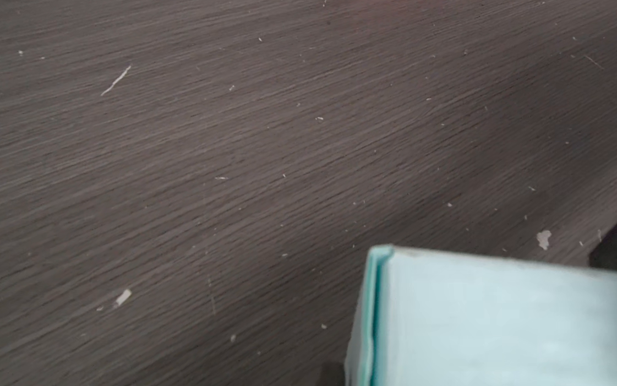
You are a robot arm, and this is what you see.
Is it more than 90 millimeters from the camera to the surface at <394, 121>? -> yes
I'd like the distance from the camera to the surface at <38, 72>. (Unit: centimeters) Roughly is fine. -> 22 centimeters
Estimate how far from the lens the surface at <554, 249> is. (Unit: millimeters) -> 171 millimeters
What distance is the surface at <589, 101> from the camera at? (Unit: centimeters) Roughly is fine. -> 22 centimeters
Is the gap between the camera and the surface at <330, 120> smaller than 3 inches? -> no
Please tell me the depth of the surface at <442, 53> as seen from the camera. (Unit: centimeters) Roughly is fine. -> 24 centimeters
